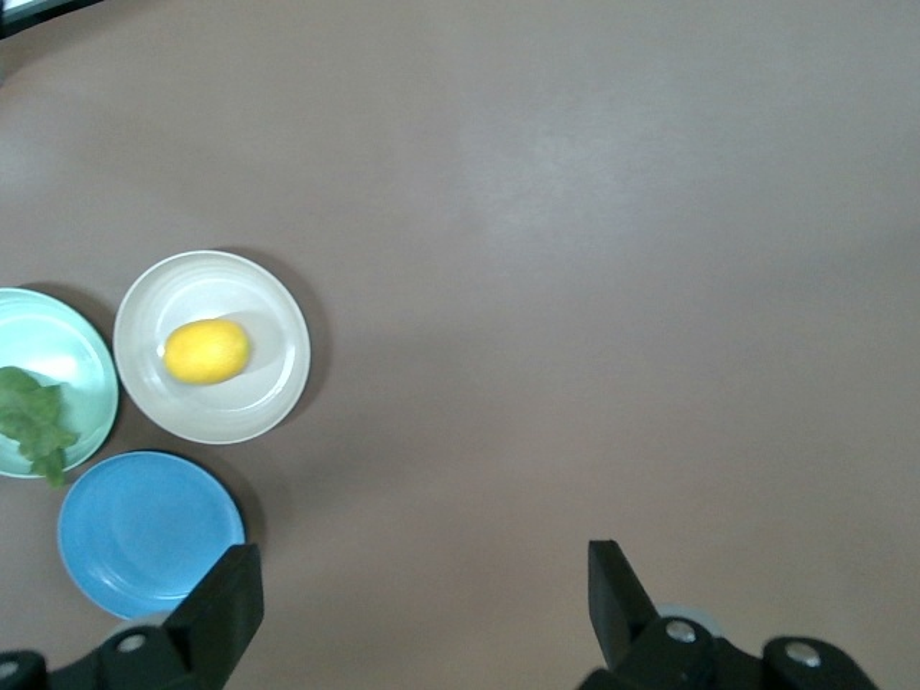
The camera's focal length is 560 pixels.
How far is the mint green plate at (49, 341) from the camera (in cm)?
55.7
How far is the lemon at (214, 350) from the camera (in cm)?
50.2
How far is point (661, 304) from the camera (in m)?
0.568
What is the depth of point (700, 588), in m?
0.610
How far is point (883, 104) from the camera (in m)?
0.537
